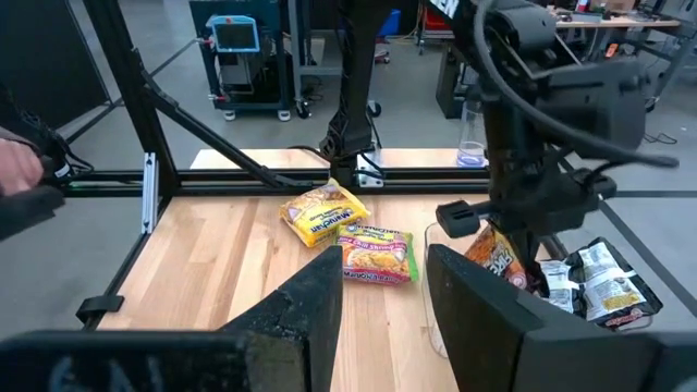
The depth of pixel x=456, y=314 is 8 centimetres.
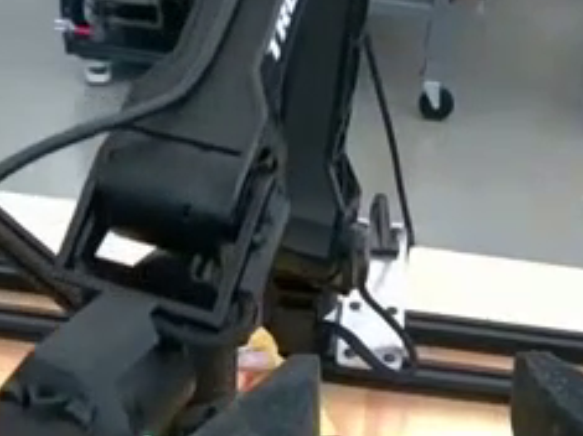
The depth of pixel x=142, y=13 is 269 centimetres.
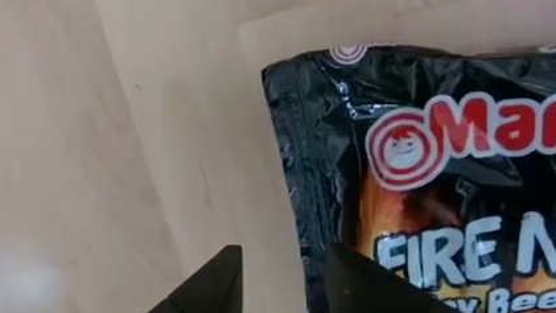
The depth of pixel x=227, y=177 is 15 centimetres.
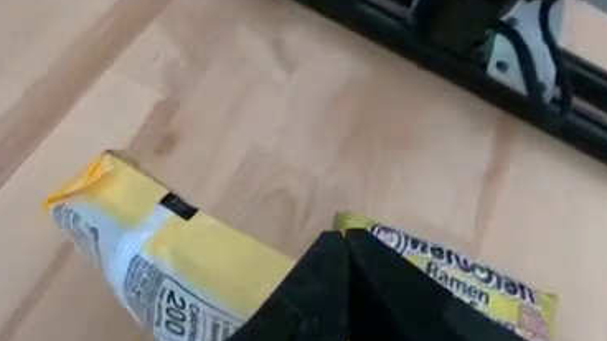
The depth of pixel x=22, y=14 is 30 centimetres.
